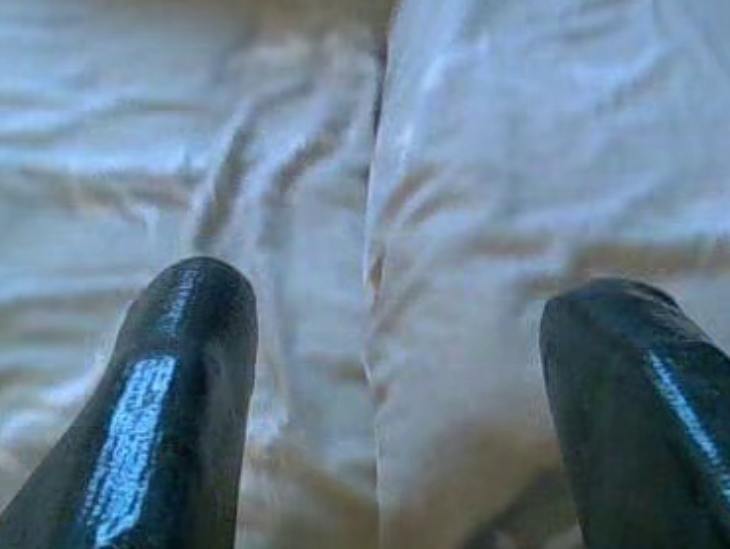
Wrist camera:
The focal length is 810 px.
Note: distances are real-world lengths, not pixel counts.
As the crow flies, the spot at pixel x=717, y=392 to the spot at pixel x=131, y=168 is fifty-six centimetres.
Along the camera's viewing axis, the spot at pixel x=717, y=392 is seven centimetres out.
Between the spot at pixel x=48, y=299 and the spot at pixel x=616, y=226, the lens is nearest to the spot at pixel x=616, y=226.
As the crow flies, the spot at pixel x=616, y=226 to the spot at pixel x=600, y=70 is eighteen centimetres.
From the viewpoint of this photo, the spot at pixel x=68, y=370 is forty-five centimetres away.
